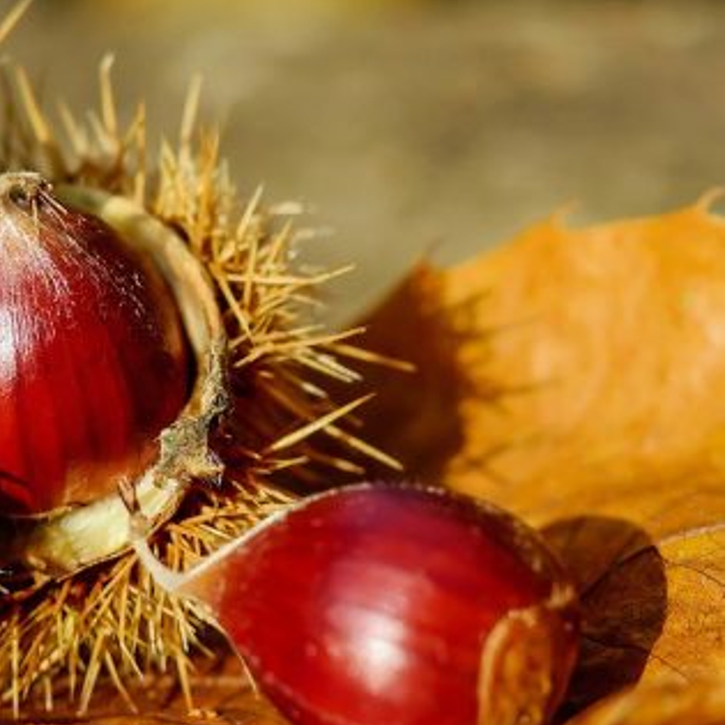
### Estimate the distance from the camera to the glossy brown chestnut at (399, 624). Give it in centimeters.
~19.4 cm

